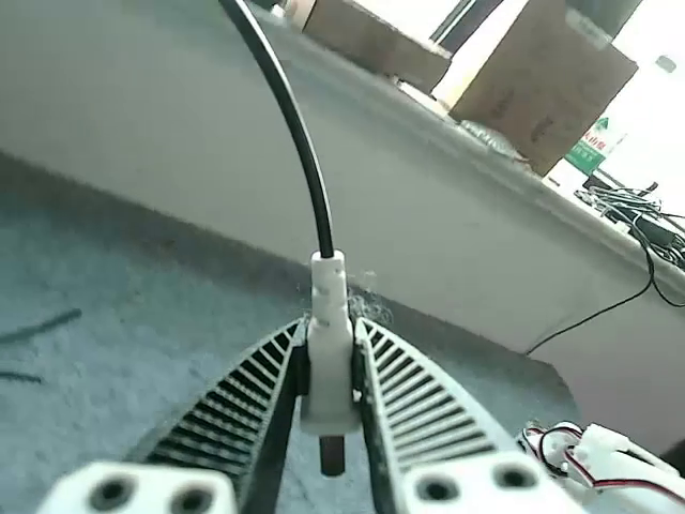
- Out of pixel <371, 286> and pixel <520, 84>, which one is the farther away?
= pixel <371, 286>
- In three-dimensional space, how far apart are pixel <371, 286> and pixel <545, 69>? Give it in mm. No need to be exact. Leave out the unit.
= 343
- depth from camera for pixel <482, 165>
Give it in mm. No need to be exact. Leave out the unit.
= 580
